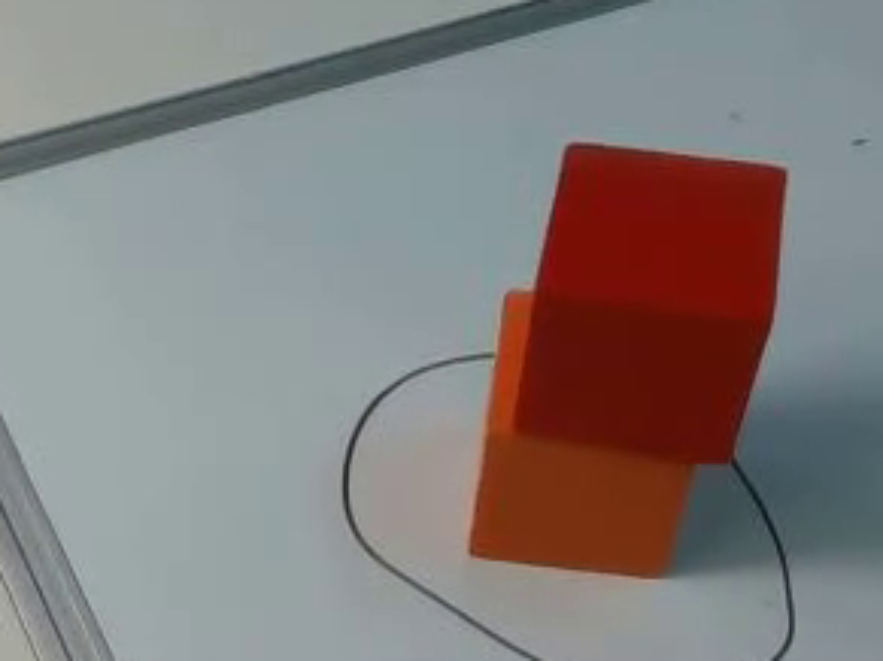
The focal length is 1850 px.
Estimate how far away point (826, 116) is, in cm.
59.8
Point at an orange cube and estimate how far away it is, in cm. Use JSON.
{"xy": [575, 507], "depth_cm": 45.5}
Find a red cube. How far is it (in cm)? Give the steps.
Location: (663, 244)
Endpoints: (630, 446), (678, 156)
Apparent size = sqrt((678 - 630)^2 + (446 - 156)^2) = 294 px
True size: about 6.6 cm
Distance from the camera = focal length * true size / apparent size = 1850 * 6.6 / 294 = 41.5 cm
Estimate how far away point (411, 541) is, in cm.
48.3
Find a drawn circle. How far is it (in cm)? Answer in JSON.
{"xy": [402, 386], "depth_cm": 52.1}
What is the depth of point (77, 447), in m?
0.508
